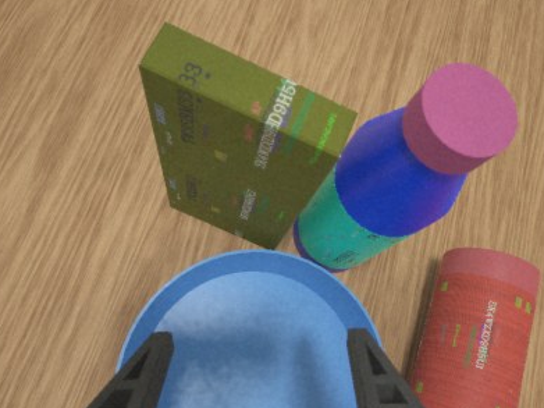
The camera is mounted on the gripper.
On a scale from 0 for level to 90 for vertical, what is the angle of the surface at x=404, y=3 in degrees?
0 deg
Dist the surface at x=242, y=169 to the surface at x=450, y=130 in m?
0.074 metres
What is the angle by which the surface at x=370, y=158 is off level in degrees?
71 deg
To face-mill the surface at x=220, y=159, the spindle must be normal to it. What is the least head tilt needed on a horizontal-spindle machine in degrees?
0 deg
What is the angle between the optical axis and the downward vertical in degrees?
20 deg
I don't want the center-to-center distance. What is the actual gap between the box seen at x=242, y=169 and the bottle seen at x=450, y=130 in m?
0.006 metres
